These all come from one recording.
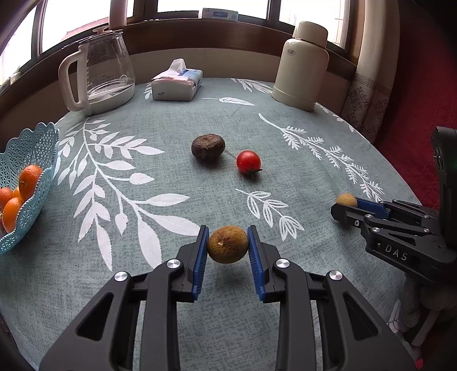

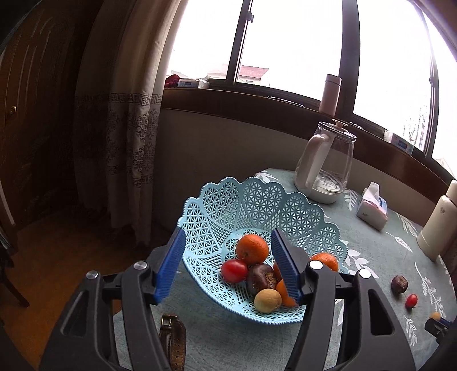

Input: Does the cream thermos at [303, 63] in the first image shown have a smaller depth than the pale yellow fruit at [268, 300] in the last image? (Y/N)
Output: N
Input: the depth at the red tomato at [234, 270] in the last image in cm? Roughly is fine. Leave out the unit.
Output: 17
